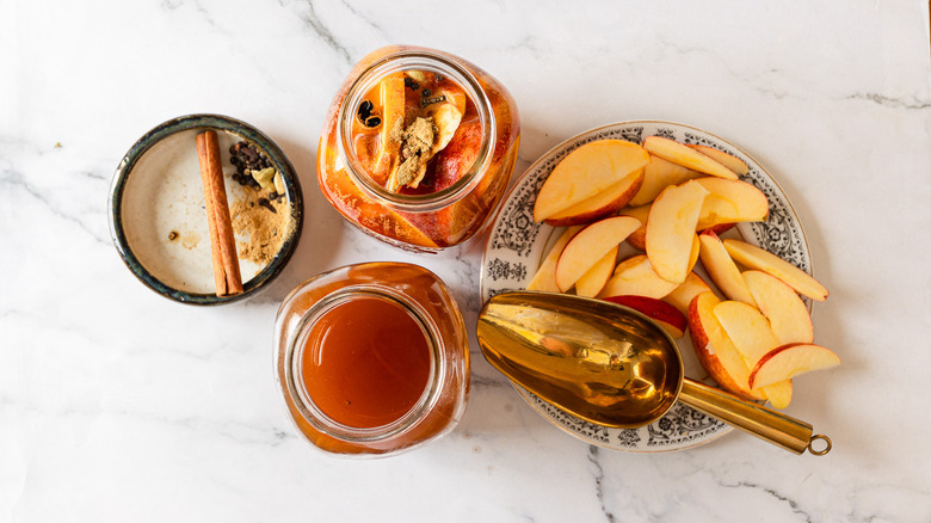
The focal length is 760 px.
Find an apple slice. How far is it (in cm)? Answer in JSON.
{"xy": [587, 174], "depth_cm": 38.3}
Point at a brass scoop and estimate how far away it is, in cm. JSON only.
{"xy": [611, 365], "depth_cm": 37.8}
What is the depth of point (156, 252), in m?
0.415
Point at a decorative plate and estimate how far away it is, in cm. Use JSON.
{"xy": [536, 238], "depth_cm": 39.8}
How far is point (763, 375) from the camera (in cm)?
38.7
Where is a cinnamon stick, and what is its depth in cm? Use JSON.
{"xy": [219, 217], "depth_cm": 39.9}
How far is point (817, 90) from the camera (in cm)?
42.6
